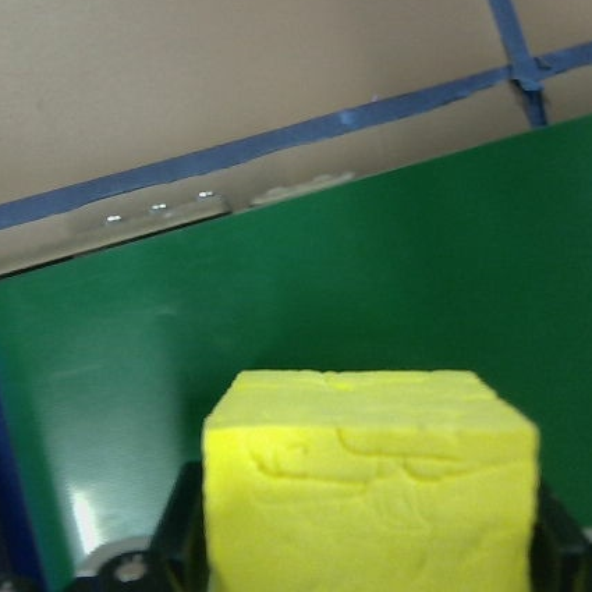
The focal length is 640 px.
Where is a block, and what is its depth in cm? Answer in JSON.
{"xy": [371, 482], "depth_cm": 12.6}
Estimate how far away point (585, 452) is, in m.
0.186
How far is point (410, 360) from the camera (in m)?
0.187
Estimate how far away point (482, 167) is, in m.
0.193
